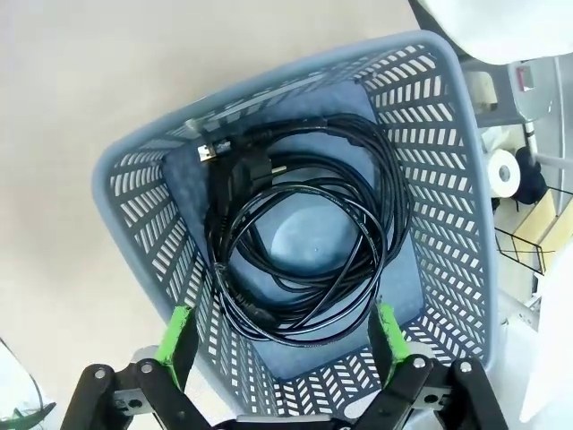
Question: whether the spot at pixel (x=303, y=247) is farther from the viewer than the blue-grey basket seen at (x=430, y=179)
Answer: Yes

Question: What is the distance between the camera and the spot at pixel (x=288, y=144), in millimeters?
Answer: About 279 mm from the camera.

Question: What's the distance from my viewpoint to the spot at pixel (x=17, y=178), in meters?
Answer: Roughly 0.238 m.

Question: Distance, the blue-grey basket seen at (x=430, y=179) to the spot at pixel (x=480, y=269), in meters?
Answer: I'd say 0.085 m.

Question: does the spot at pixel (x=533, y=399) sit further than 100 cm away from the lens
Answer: No

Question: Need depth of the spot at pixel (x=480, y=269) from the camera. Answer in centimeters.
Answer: Around 22.7 cm.

